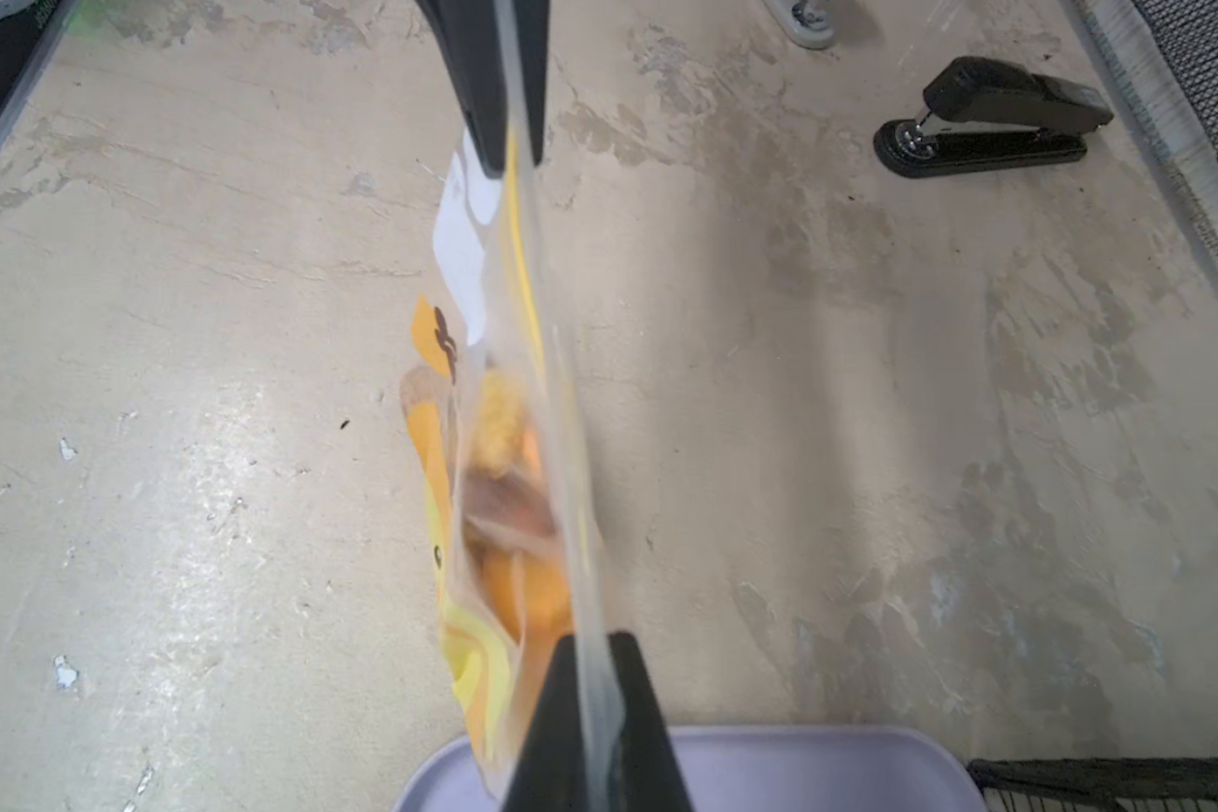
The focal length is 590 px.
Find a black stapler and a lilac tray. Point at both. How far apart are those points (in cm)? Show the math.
Black stapler: at (1002, 115), depth ≈ 36.1 cm
Lilac tray: at (822, 795), depth ≈ 23.1 cm
Gap in the image plane ≈ 33.6 cm
Depth gap = 36.1 − 23.1 = 13.0 cm
Total distance = √(gap in the image plane² + depth gap²) = √(33.6² + 13.0²) = 36.0 cm
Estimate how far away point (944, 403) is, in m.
0.32
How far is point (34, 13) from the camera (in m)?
0.33
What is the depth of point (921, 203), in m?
0.38
